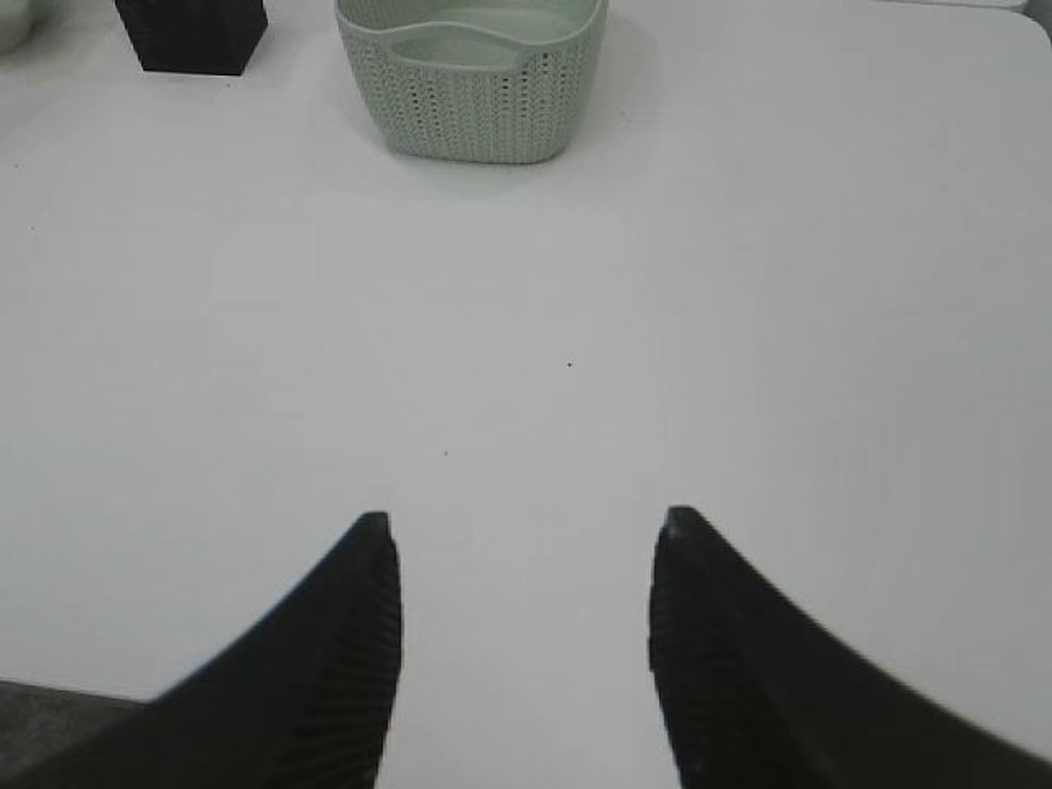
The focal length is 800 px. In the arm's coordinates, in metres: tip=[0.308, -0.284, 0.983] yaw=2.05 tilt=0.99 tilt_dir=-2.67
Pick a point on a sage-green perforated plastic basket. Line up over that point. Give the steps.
Sage-green perforated plastic basket: pixel (469, 81)
Spot straight below the gripper: (507, 741)
Gap right in the picture ≈ -0.020 m
Gap up in the picture ≈ 0.330 m
Picture right, in the arm's axes = (cos(yaw), sin(yaw)) = (cos(2.05), sin(2.05)) = (-0.461, 0.887)
Picture up, in the arm's axes = (-sin(yaw), cos(yaw)) = (-0.887, -0.461)
Move = gap right * picture right + gap up * picture up = -0.020 * (-0.461, 0.887) + 0.330 * (-0.887, -0.461) = (-0.283, -0.170) m
Goal = tip + move = (0.308, -0.284) + (-0.283, -0.170) = (0.025, -0.454) m
Length of the move = sqrt((-0.283)^2 + (-0.170)^2) = 0.330 m
Lined up to begin with (within 0.02 m)? 0.330 >= 0.02, so no
